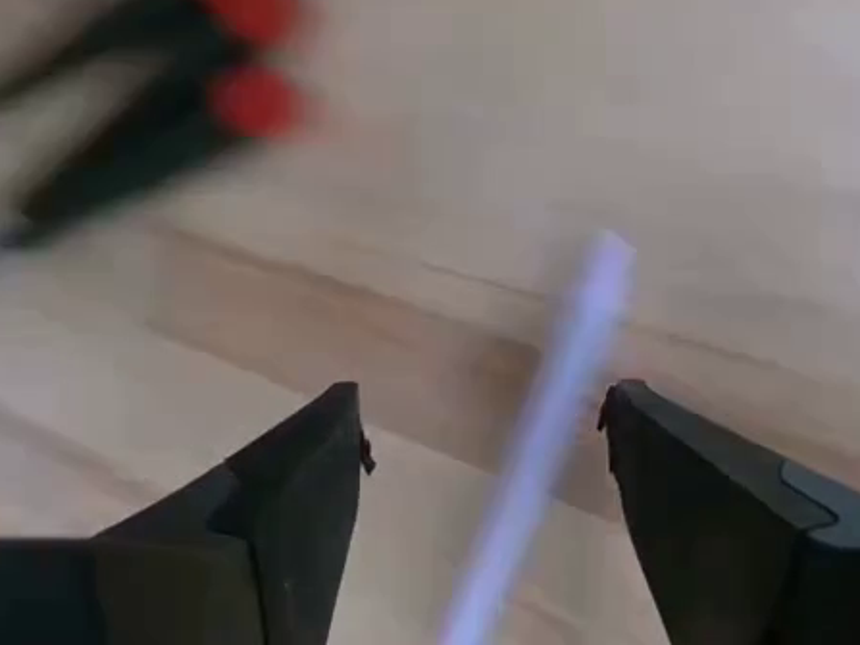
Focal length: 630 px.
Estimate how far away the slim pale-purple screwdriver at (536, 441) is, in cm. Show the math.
Actual size ~ 1.1 cm
Endpoints: (515, 433), (569, 454)
Size in pixels = sqrt((569 - 515)**2 + (454 - 433)**2) = 58 px
Depth = focal length * actual size / size in pixels = 630 * 1.1 / 58 = 11.9 cm
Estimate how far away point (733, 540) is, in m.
0.07
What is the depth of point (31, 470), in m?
0.20
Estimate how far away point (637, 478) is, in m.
0.09
